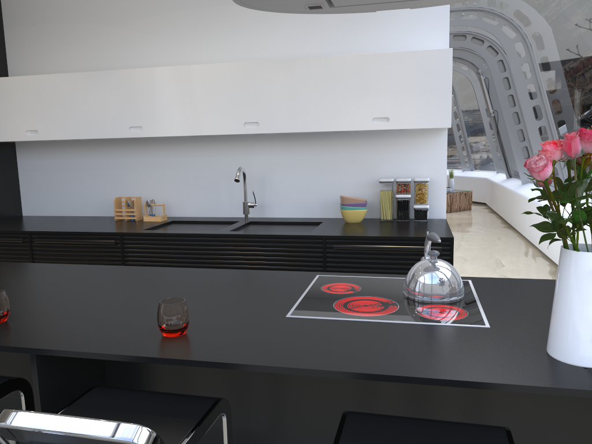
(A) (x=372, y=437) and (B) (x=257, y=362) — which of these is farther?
(B) (x=257, y=362)

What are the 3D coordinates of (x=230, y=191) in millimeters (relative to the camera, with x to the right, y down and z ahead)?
(-535, -250, 4217)

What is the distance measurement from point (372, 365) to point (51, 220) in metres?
3.76

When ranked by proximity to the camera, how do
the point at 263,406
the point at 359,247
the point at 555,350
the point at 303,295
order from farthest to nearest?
1. the point at 359,247
2. the point at 303,295
3. the point at 263,406
4. the point at 555,350

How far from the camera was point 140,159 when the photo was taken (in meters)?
4.36

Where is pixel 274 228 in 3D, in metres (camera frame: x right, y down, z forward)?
(-0.15, 0.05, 3.70)

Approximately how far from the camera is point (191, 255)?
3.49 meters

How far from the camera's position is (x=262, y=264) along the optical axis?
11.1ft

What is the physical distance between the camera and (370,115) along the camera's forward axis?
140 inches

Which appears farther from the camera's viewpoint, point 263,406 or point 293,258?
point 293,258

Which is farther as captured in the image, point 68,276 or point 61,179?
point 61,179

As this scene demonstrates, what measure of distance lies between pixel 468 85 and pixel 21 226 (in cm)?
1052

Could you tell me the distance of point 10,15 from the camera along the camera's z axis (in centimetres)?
444

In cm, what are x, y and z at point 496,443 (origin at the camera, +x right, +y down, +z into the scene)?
(45, 50, 115)

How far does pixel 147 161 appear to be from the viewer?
4350 millimetres

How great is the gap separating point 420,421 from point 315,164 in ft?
9.62

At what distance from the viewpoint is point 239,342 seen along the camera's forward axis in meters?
1.49

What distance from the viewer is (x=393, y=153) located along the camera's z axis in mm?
3881

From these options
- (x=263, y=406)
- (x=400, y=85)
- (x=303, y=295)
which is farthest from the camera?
(x=400, y=85)

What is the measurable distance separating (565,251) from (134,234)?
2893 millimetres

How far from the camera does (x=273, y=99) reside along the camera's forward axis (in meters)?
3.68

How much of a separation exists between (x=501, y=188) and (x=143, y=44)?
7399mm

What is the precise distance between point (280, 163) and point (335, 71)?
0.88m
